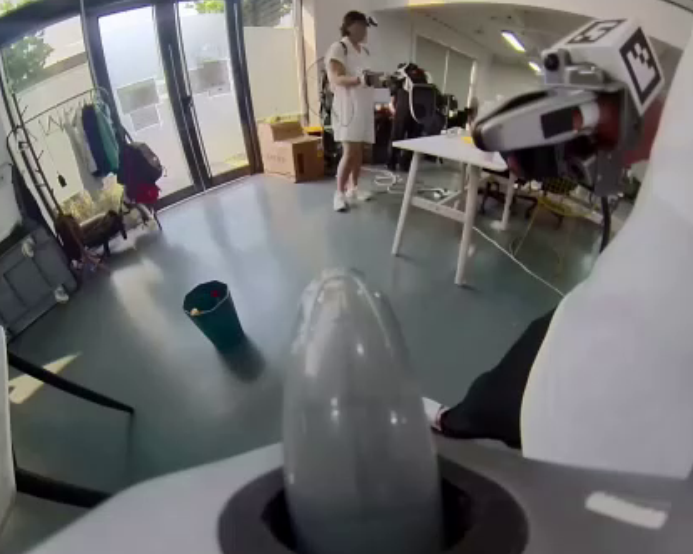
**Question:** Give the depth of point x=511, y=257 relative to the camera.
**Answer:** about 1.67 m

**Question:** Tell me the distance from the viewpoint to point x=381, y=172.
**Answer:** about 3.24 m

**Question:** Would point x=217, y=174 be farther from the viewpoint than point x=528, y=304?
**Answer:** yes

